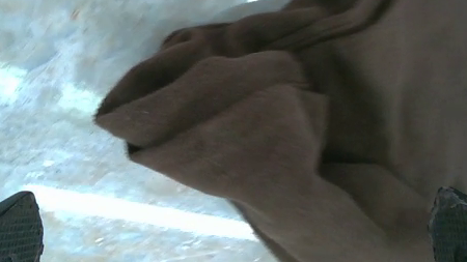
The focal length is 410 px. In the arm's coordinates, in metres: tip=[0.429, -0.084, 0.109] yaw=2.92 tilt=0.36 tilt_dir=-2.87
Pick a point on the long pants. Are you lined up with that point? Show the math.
Long pants: pixel (365, 81)
Spot straight below the gripper: (180, 111)
Gap right in the picture ≈ 0.099 m
Gap up in the picture ≈ -0.005 m (measured in the arm's xy plane; from this camera angle, the point appears above the landing spot)
Picture right, in the arm's axes = (cos(yaw), sin(yaw)) = (cos(2.92), sin(2.92)) = (-0.976, 0.220)
Picture up, in the arm's axes = (-sin(yaw), cos(yaw)) = (-0.220, -0.976)
Move = gap right × picture right + gap up × picture up = 0.099 × (-0.976, 0.220) + (-0.005) × (-0.220, -0.976) = (-0.096, 0.027) m
New position = tip + move = (0.429, -0.084) + (-0.096, 0.027) = (0.333, -0.057) m
Length of the move = √((-0.096)² + 0.027²) = 0.100 m
Lined up (within 0.02 m)? 0.100 ≥ 0.02, so no
